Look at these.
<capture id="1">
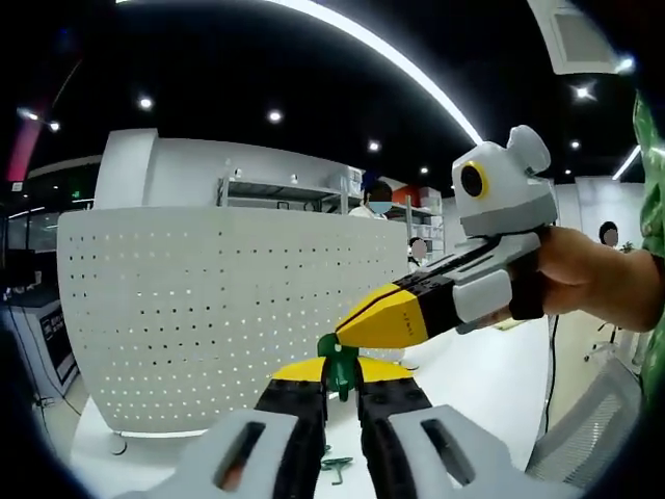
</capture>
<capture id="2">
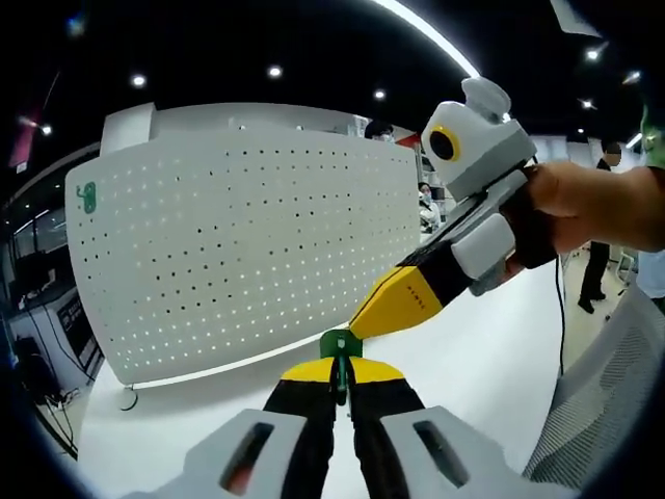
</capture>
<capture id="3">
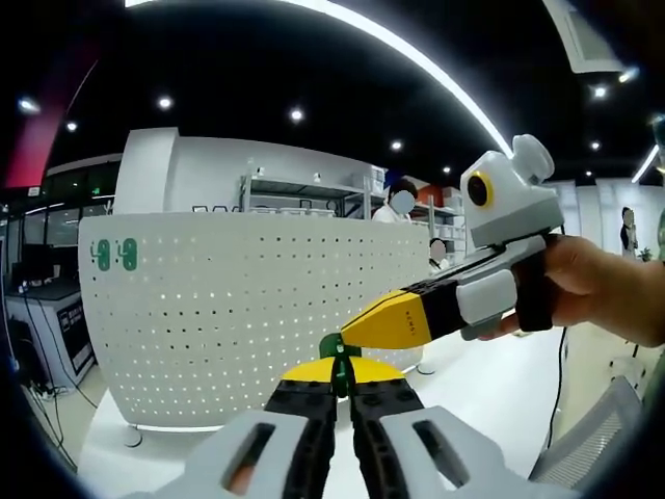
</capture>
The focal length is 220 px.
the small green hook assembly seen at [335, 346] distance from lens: 12.2 cm
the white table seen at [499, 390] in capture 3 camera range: 31.8 cm
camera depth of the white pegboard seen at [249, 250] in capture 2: 30.5 cm
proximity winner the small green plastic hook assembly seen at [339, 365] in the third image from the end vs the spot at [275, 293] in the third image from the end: the small green plastic hook assembly seen at [339, 365] in the third image from the end
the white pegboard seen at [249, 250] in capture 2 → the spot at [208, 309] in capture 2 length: 11.1 cm
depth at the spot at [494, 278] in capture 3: 8.5 cm
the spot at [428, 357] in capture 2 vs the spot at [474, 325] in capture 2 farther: the spot at [474, 325] in capture 2
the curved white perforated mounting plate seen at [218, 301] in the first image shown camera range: 27.3 cm
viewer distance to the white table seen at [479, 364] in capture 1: 43.2 cm
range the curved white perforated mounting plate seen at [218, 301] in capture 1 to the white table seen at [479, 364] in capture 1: 60.2 cm
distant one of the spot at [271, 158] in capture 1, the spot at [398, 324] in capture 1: the spot at [271, 158] in capture 1
